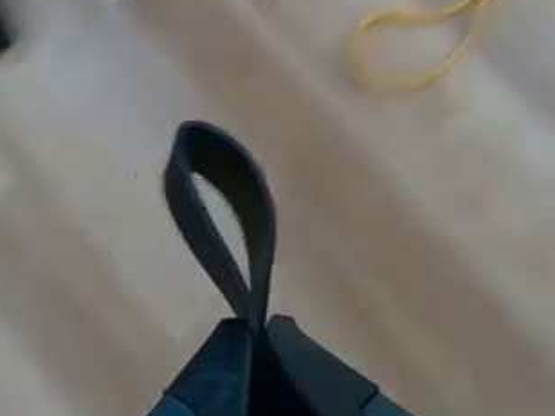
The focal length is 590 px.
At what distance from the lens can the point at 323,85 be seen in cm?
25.0

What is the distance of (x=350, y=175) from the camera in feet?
0.802

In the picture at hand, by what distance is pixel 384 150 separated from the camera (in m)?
0.245

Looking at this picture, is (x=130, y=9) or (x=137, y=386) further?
(x=130, y=9)

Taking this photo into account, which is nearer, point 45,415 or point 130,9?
point 45,415

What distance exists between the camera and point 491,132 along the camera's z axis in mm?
245

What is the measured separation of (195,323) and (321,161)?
0.085 metres

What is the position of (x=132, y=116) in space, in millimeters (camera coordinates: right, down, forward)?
(-63, -40, 251)

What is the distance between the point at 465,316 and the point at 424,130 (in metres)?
0.075

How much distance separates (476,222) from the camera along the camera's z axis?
240mm

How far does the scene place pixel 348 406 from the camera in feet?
0.230

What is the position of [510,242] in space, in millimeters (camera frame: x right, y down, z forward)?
(90, 14, 238)

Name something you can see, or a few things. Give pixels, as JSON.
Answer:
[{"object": "thick black rubber band", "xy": [224, 215]}]

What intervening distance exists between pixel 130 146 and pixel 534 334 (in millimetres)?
178

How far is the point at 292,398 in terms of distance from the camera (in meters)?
0.075

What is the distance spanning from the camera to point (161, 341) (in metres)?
0.236

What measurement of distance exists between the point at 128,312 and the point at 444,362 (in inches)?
5.03
